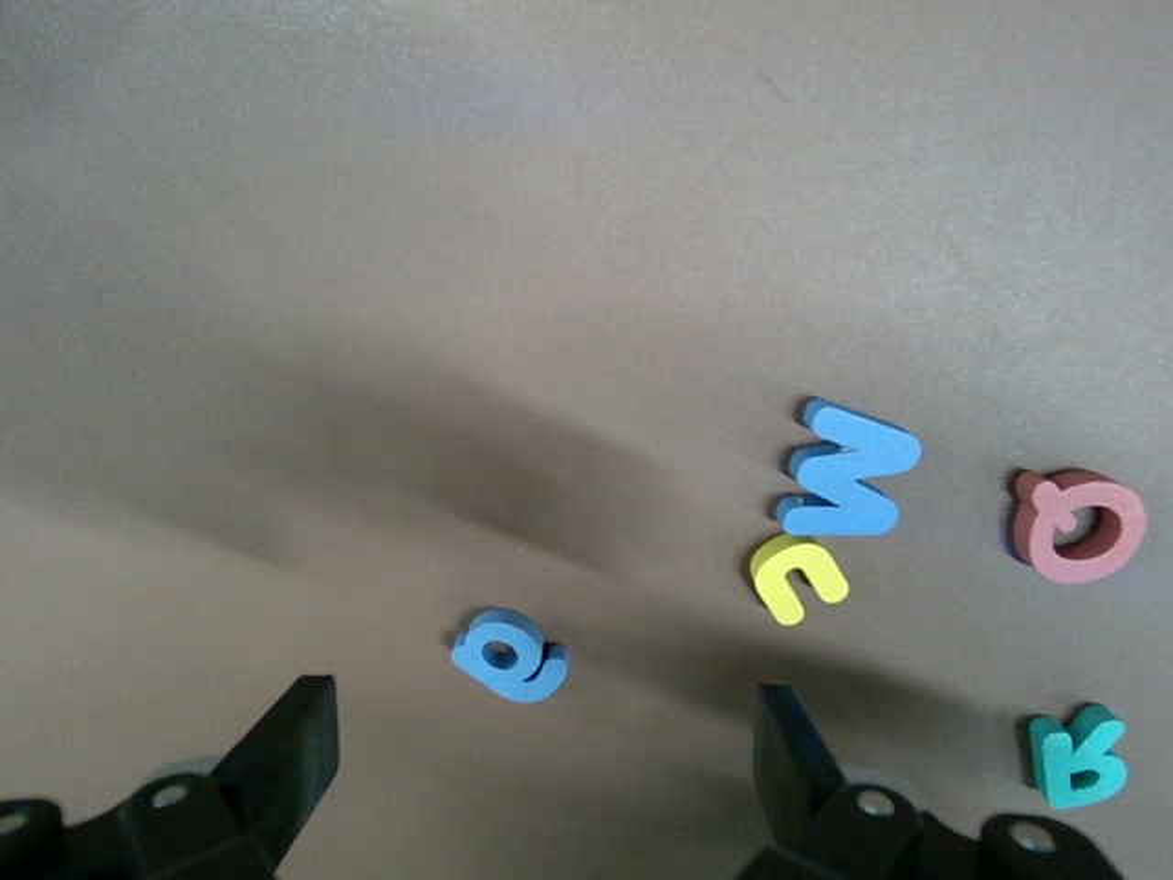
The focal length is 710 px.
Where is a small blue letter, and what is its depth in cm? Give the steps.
Location: (510, 653)
Endpoints: (469, 623), (554, 691)
Apparent span = sqrt((554 - 469)^2 + (691 - 623)^2) = 109 px
Actual span: about 3.4 cm
Depth = focal length * actual span / apparent span = 710 * 3.4 / 109 = 22.1 cm
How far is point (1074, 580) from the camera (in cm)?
20.4
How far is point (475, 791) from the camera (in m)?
0.244
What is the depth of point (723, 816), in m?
0.248
